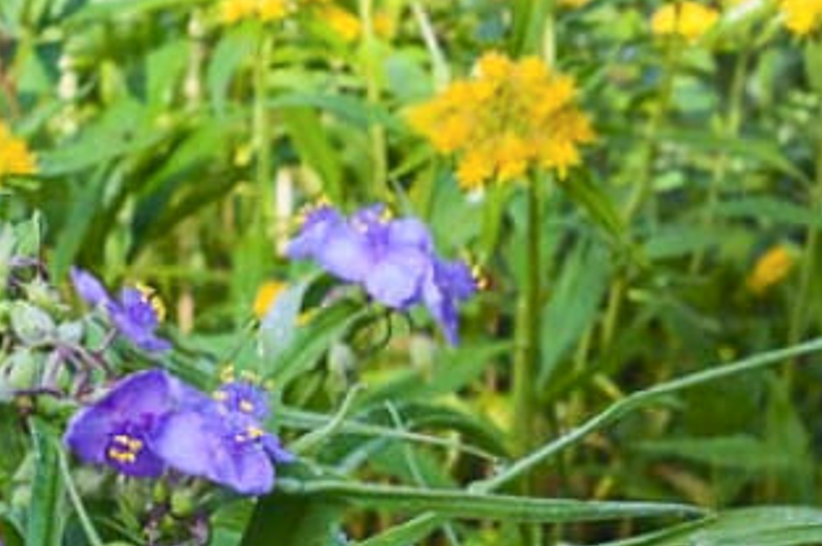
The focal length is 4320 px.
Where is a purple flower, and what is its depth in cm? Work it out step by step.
Pixel: (387, 261)
Edges: (303, 221), (468, 297)
Size in the image = √((468 − 303)² + (297 − 221)²) = 182 px
Actual size ≈ 5.4 cm
Distance = focal length × actual size ÷ size in the image = 4320 × 5.4 ÷ 182 = 128.2 cm
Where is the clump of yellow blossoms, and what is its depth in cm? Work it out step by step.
Pixel: (505, 122)
Edges: (411, 122), (589, 119)
Size in the image = √((589 − 411)² + (122 − 119)²) = 178 px
Actual size ≈ 6.2 cm
Distance = focal length × actual size ÷ size in the image = 4320 × 6.2 ÷ 178 = 150.5 cm
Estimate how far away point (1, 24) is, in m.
1.779
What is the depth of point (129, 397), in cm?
113.5
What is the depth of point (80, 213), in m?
1.685
